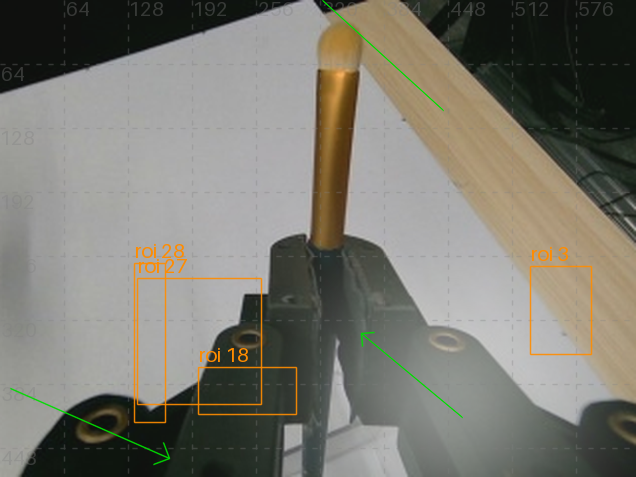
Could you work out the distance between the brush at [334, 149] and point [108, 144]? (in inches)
13.3
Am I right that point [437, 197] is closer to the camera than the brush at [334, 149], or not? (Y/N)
N.
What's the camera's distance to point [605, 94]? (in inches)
51.7
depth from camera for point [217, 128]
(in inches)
14.5
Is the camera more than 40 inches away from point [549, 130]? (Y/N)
Y.
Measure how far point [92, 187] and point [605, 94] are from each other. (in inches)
57.1
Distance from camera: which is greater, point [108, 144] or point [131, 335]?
point [108, 144]
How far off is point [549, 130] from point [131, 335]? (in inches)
57.7
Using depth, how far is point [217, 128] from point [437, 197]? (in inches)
7.6
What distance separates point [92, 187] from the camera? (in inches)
13.3
